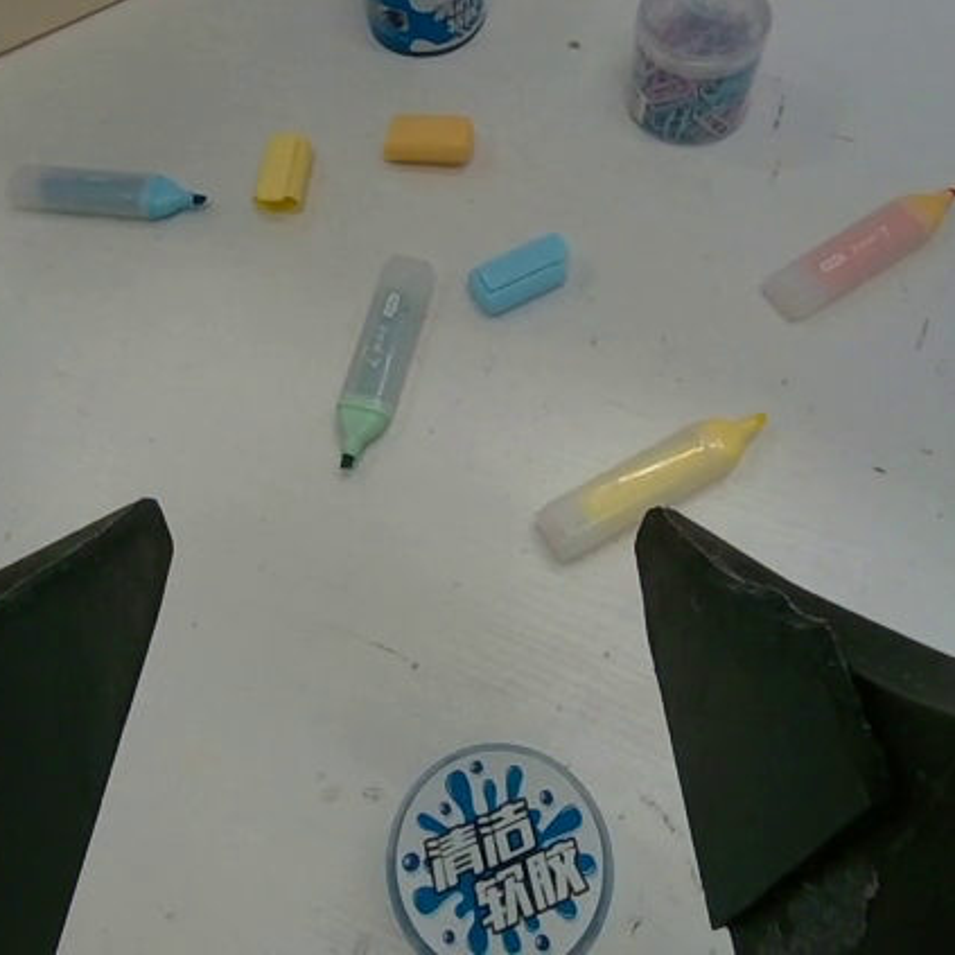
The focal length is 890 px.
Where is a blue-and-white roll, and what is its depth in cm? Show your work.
Pixel: (500, 861)
Endpoints: (391, 850), (610, 850)
Span in pixels = 610 - 391 = 219 px
Physical span ≈ 6.1 cm
Depth = focal length * physical span / span in pixels = 890 * 6.1 / 219 = 24.8 cm
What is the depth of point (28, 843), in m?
0.101
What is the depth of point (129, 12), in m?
0.507
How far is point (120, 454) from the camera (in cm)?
38.8
